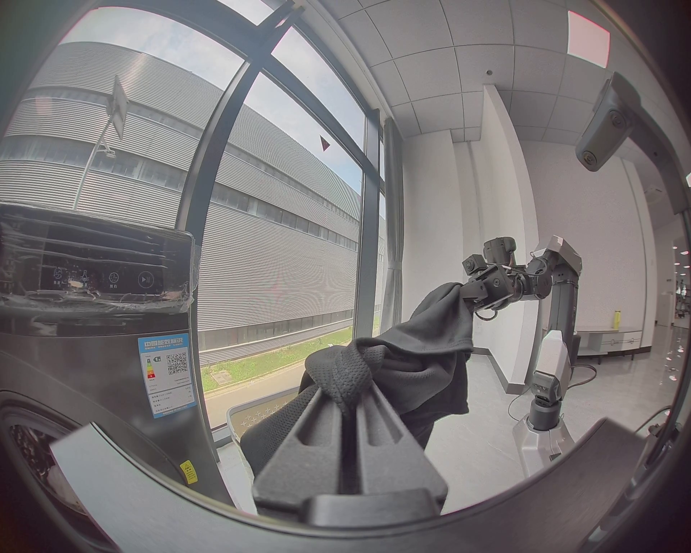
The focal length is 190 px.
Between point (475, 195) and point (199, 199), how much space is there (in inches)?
109.55

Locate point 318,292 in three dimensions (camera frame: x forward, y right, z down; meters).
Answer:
(1.229, -0.176, 0.107)

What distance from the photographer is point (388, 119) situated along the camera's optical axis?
197.3 cm

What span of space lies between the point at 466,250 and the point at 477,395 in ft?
5.364

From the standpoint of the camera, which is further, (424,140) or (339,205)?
(424,140)

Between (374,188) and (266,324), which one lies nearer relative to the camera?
(266,324)

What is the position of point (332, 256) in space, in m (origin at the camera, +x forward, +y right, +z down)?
(1.361, -0.097, -0.148)

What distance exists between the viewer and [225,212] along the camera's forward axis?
682 mm

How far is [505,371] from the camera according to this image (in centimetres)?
118.8

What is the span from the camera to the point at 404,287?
7.178 ft

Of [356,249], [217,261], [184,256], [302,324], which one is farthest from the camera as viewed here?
[356,249]

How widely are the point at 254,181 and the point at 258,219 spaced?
0.192m

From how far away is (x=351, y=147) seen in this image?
4.982ft

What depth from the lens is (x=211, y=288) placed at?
2.085ft

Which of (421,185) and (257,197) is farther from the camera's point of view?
(421,185)

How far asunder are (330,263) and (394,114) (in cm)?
224.3

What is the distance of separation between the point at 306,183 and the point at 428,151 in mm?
2057

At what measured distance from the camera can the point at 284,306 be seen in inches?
38.60

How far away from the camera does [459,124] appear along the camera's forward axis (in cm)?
184.4

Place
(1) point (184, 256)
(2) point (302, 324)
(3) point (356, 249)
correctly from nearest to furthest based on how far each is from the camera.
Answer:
(1) point (184, 256), (2) point (302, 324), (3) point (356, 249)

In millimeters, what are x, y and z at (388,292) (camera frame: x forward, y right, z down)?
(1976, 462, 173)

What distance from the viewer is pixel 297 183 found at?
3.427 feet

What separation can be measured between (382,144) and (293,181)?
162.4 cm
